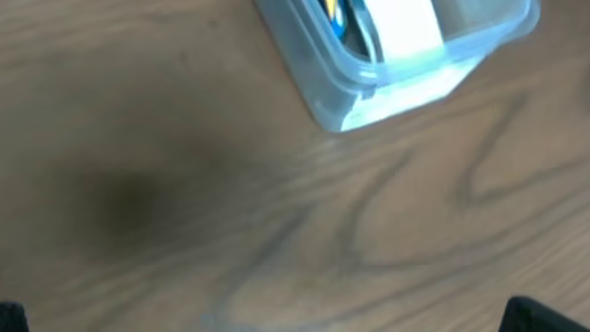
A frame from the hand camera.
Given the gripper's current pointing direction, how far ahead of the fingertips is the container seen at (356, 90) (cm)? Tell me briefly.
20.6 cm more.
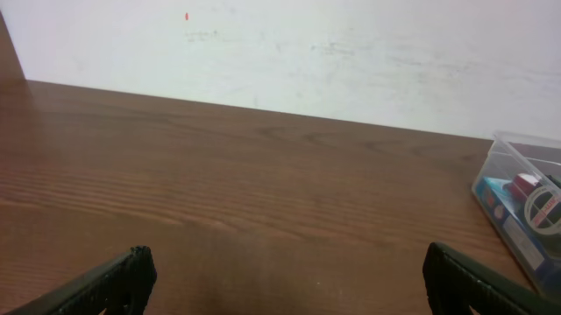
Given the gripper's current pointing direction, how far ahead of the fingertips is the box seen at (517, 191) (cm)? Tell me briefly.
23.1 cm more.
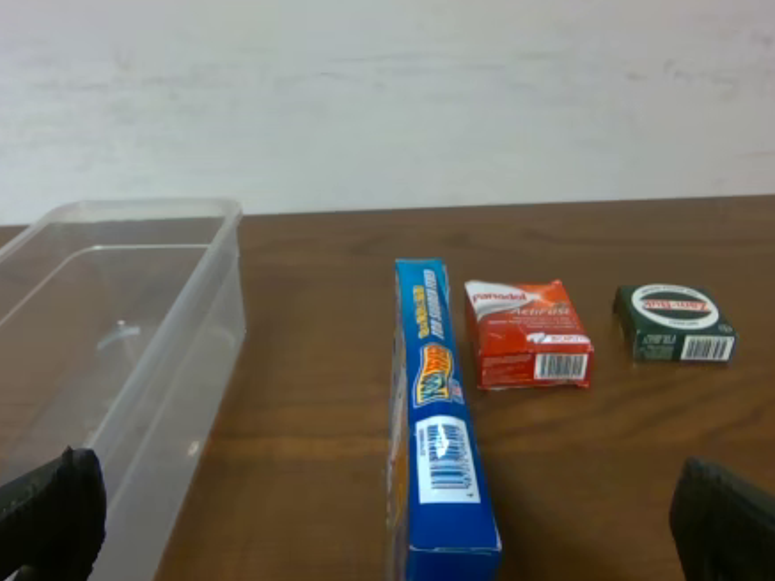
Given the gripper's current pointing direction, how far ahead of the fingertips is the container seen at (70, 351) (cm)? Tell me briefly.
26.8 cm more.
